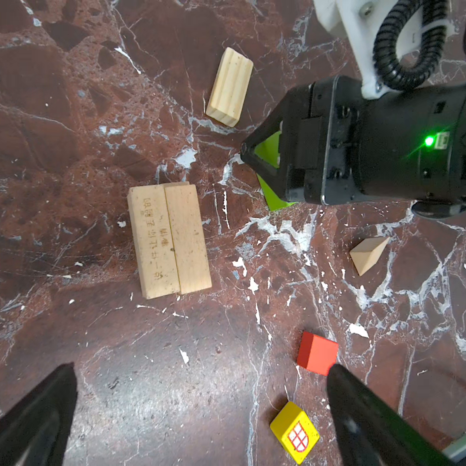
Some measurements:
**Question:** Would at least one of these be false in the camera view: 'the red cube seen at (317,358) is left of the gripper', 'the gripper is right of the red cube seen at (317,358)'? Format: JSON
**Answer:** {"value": "yes"}

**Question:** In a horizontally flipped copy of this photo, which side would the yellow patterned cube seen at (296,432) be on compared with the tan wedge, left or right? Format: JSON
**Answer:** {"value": "right"}

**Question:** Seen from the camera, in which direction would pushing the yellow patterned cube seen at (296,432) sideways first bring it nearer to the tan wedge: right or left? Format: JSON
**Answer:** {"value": "right"}

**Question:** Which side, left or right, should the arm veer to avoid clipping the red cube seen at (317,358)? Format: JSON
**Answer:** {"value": "left"}

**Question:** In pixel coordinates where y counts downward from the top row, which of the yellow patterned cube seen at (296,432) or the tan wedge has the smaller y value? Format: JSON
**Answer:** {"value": "the tan wedge"}

